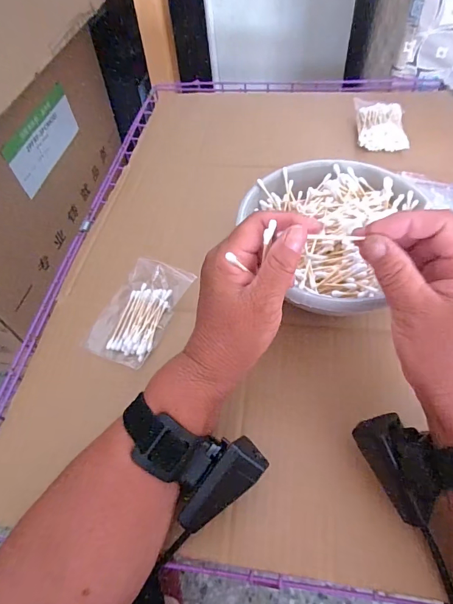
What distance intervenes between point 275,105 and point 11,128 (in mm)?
533

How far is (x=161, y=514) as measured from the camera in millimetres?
261

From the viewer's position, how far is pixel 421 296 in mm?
228

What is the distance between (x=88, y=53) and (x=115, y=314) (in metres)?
0.981

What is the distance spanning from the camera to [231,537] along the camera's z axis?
290mm

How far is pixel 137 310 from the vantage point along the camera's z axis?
15.09 inches

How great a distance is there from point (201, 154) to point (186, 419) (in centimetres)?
42.9

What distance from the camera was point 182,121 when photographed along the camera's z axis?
60.5 centimetres

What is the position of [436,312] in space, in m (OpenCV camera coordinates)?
(0.124, 0.006, 0.222)

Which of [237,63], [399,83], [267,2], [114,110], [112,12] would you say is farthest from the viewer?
[114,110]

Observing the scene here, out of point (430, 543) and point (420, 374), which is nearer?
point (420, 374)

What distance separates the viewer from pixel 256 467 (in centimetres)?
26.2

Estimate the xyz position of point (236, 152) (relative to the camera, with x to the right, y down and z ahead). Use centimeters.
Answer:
(1.5, -22.5, 56.5)

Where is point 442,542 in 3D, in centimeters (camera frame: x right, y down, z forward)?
(15.1, 16.8, 26.2)

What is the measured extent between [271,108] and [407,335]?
1.649 feet

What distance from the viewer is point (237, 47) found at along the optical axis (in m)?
0.887

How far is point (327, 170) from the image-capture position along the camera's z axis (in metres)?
0.410

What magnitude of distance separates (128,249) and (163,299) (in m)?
0.096

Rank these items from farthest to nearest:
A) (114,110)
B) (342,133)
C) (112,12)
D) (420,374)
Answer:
(114,110) > (112,12) > (342,133) > (420,374)

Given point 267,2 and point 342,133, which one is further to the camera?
point 267,2

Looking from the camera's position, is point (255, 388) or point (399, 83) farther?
point (399, 83)

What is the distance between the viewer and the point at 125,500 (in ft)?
0.797

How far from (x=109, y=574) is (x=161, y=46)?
3.779 ft
